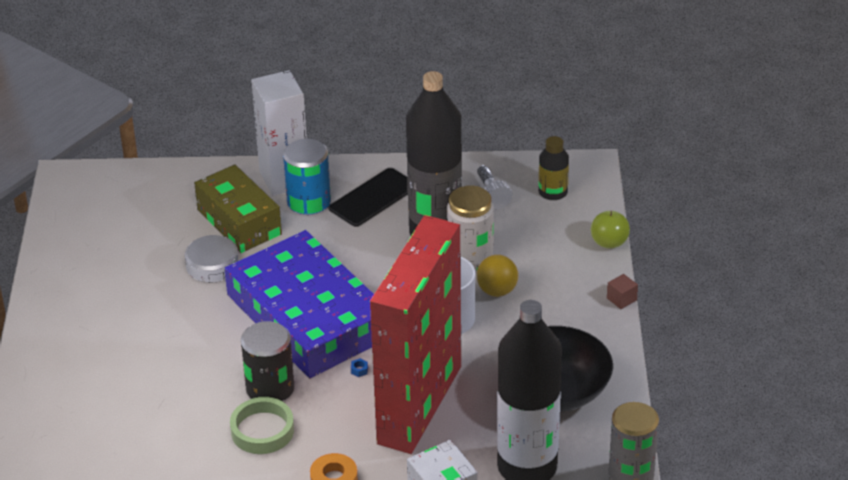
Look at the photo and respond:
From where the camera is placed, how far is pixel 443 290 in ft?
9.800

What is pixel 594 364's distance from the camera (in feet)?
10.301

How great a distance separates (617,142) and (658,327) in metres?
0.605

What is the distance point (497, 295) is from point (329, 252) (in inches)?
10.81

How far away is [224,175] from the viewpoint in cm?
343.8

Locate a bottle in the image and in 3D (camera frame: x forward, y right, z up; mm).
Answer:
(553, 170), at (3429, 214, 115)

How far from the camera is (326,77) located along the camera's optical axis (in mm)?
4846

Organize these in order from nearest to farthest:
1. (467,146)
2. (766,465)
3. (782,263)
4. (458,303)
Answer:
(458,303)
(766,465)
(782,263)
(467,146)

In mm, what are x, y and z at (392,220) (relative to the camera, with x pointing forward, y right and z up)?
(3439, -52, 32)

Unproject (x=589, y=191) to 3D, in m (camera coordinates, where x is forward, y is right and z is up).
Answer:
(3.488, 0.278, 0.081)

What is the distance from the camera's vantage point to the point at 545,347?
2833 millimetres

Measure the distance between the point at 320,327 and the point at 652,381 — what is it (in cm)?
110.3

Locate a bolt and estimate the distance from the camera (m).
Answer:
[495, 188], 3.425 m

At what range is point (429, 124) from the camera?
3231 mm

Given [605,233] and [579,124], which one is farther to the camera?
[579,124]

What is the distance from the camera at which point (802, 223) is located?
4422 millimetres

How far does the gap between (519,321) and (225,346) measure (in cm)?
58.8

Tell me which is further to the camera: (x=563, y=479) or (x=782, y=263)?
(x=782, y=263)

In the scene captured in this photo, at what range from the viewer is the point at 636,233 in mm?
4406
